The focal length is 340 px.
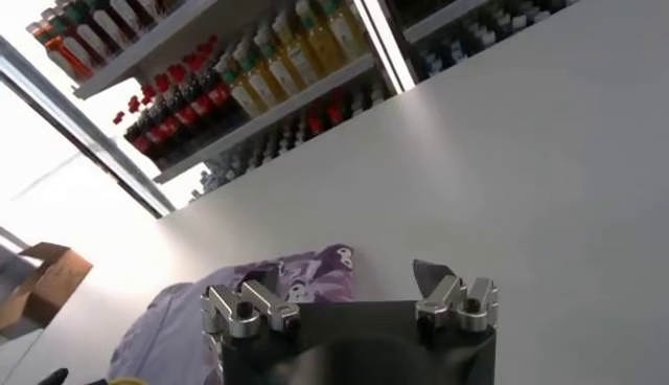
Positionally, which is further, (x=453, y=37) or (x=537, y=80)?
(x=453, y=37)

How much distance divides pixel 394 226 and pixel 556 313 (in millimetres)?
142

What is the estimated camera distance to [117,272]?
58.0 cm

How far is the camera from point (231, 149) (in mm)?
1404

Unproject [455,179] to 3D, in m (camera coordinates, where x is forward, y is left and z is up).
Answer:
(0.310, -0.106, 0.013)

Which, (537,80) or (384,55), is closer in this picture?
(537,80)

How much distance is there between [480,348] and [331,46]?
97.4 cm

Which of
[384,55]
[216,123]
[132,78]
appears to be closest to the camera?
[384,55]

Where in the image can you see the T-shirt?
(187, 325)

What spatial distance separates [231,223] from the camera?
0.48 metres

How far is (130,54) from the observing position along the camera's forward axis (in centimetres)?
103.5

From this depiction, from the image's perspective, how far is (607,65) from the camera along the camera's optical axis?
1.022ft

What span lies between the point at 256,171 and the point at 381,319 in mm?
446

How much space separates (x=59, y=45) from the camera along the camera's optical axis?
1032 millimetres

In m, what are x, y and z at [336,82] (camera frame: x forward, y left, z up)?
(1.011, 0.006, 0.330)

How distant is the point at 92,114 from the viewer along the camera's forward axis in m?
1.83

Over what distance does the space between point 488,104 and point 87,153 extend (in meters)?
1.22

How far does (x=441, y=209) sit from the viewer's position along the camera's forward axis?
0.29 m
